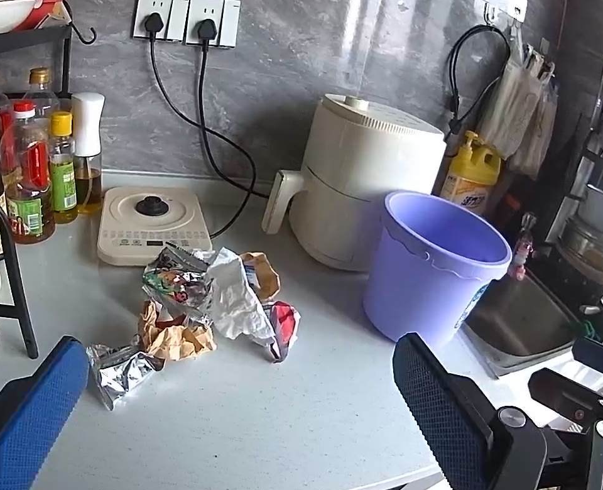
> What's the camera depth reading for the spot at column 382, row 75?
I'd estimate 28.2 inches.
> What distance separates the spot at column 409, row 60 from the camera?
Roughly 28.1 inches from the viewpoint.
> Estimate the distance from the camera to the spot at column 467, row 352.
Maybe 21.1 inches.
> Does the spot at column 458, row 75 or the spot at column 176, row 414 sit farther from the camera?
The more distant is the spot at column 458, row 75.
> How far is the spot at column 382, row 75 away from the spot at column 458, row 75?
8.0 inches or so.
> Distance of the spot at column 553, row 254 from camera < 20 inches? Answer yes or no.
No
